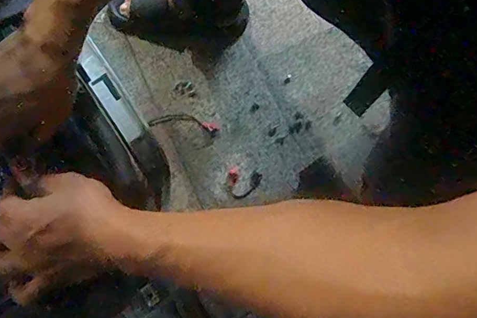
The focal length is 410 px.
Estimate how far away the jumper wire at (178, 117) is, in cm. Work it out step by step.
Edge pixels: (150, 120), (219, 132)
Real span ≈ 12.6 cm
Span in pixels = √((219 − 150)² + (132 − 120)²) = 70 px
Distance from the camera = focal length × real span ÷ span in pixels = 410 × 12.6 ÷ 70 = 73.8 cm
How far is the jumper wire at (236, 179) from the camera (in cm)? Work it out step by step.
Edge pixels: (225, 183), (260, 183)
Real span ≈ 6.1 cm
Span in pixels = 260 − 225 = 35 px
Distance from the camera = focal length × real span ÷ span in pixels = 410 × 6.1 ÷ 35 = 71.5 cm
